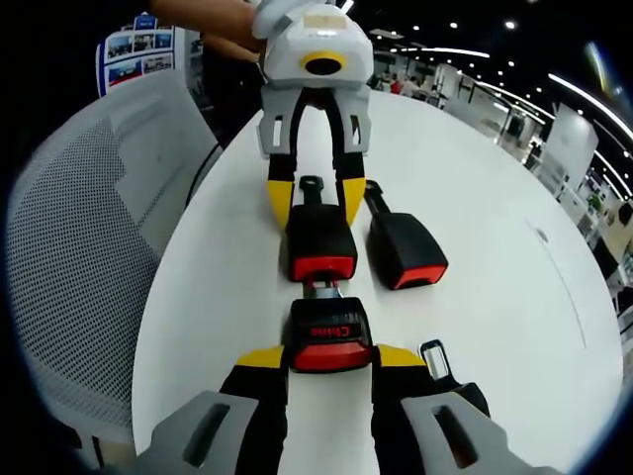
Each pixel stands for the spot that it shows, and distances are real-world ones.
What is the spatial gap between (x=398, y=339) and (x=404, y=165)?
293 millimetres

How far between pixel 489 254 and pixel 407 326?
16.4 cm

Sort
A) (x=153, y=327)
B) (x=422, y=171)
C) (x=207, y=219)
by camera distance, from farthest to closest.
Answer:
(x=422, y=171) > (x=207, y=219) > (x=153, y=327)

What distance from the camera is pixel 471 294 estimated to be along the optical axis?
0.167m

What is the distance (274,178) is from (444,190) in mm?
269

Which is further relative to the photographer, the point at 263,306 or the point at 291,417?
the point at 263,306

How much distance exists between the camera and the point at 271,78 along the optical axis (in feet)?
0.379

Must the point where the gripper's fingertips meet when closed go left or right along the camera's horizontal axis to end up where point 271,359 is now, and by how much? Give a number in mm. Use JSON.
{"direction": "left", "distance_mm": 28}

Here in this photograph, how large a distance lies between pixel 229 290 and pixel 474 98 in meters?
6.477

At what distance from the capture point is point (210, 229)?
19.7 cm

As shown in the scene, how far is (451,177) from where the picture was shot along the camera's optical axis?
32.9cm

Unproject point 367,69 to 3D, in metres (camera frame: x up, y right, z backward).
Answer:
(0.131, 0.033, -0.113)

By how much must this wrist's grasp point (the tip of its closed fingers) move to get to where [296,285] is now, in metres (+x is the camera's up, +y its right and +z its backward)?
(0.030, -0.025, -0.039)

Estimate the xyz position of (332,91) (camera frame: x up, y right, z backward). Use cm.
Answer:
(12.9, 0.9, -14.2)

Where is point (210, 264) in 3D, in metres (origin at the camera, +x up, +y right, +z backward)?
(-0.018, -0.101, -0.170)

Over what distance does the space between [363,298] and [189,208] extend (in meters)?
0.222

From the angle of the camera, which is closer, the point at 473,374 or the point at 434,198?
the point at 473,374

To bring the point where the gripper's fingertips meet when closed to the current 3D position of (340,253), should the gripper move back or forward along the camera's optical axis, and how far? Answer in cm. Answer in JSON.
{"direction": "forward", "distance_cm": 2.6}

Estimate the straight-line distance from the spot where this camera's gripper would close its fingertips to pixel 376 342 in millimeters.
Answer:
38

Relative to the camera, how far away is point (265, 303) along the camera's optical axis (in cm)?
15.2

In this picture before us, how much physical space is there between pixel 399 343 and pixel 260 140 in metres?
0.194

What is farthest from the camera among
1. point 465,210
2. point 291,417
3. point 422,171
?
point 422,171

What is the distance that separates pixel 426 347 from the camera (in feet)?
0.407

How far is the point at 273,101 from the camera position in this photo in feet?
0.450

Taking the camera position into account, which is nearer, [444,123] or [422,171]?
[422,171]

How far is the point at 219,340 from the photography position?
0.128 metres

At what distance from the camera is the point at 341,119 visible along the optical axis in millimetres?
156
